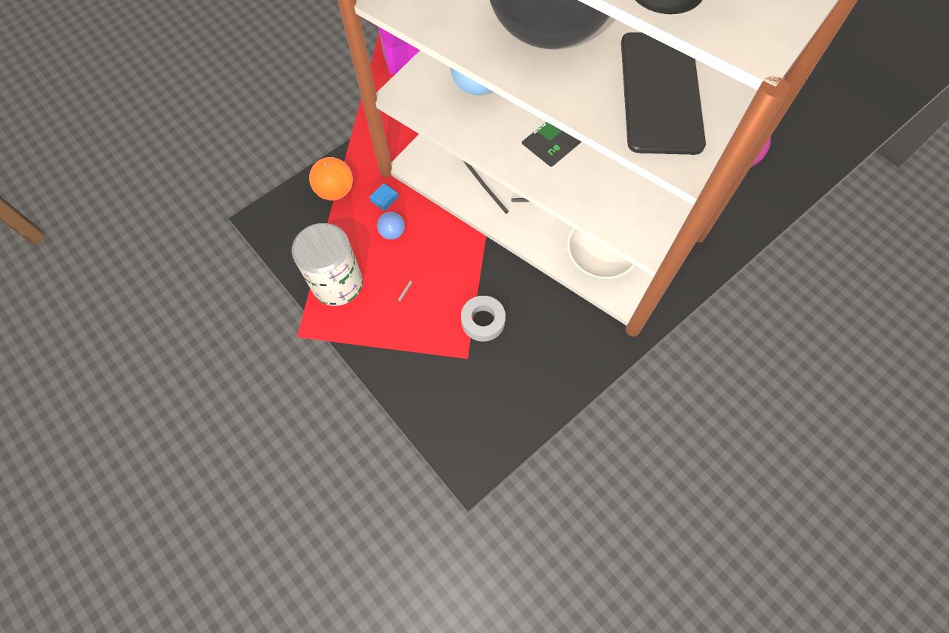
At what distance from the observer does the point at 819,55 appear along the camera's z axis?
602mm

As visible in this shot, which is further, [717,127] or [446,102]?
[446,102]

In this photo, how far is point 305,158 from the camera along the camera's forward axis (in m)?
2.072

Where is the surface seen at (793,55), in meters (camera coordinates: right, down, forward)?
(0.235, -0.192, 0.460)

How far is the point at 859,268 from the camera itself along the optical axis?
1.888m

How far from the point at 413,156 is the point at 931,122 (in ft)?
5.678

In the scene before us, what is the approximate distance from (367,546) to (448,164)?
3.452 feet

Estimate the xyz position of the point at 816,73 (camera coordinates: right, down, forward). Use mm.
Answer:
(578, -411, 1057)

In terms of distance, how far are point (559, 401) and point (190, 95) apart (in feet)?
6.416

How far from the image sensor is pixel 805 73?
0.621 metres

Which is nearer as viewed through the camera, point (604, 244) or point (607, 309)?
point (604, 244)

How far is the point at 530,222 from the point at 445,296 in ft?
0.561

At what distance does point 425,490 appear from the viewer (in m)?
1.644

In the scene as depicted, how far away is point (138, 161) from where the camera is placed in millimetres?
2075

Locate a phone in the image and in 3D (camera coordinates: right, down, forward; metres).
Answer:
[660, 98], at (0.187, -0.219, 0.628)

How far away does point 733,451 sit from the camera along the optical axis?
5.497 ft

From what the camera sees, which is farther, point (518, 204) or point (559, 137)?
point (518, 204)

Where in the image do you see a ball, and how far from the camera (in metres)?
[391, 225], 0.901 metres

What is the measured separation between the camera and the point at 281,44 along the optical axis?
2274 mm
